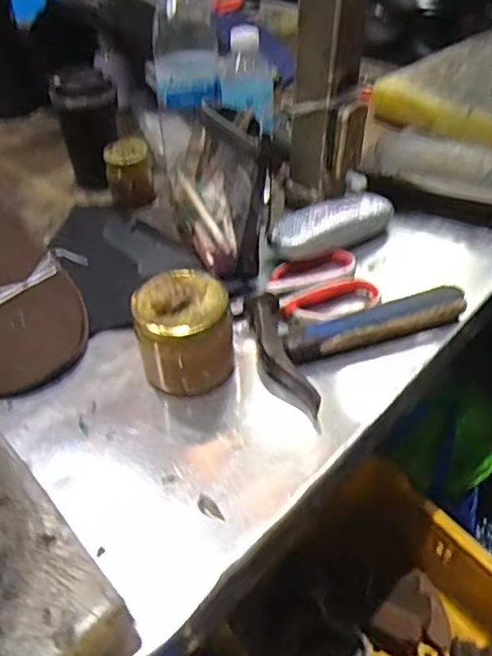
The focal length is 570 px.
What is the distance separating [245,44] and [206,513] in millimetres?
482

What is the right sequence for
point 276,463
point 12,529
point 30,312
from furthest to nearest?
1. point 30,312
2. point 276,463
3. point 12,529

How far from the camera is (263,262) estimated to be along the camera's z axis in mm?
626

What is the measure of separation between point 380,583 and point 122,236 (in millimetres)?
681

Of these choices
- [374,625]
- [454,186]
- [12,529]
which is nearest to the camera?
[12,529]

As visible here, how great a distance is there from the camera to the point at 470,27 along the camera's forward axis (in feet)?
3.31

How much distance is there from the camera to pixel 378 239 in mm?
666

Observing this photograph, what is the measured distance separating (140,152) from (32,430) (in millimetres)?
389

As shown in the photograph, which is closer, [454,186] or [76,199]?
[454,186]

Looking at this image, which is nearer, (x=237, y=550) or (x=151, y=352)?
(x=237, y=550)

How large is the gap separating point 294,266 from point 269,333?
126 mm

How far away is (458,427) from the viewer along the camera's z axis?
101.1cm

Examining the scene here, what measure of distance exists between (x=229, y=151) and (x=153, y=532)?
387 mm

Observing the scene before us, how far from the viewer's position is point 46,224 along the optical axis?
27.82 inches

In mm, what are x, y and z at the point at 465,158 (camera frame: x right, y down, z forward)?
(265, -205, 690)

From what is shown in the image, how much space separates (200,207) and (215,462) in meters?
0.30

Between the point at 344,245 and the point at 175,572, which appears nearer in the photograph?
the point at 175,572

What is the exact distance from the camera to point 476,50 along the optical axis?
95.7cm

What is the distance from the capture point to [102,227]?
666mm

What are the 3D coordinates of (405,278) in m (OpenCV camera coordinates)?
(0.168, -0.053, 0.610)

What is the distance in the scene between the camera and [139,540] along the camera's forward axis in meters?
0.43

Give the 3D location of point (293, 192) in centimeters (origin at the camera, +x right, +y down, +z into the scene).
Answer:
(5.7, -16.4, 68.1)

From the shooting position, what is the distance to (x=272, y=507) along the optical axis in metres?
0.43
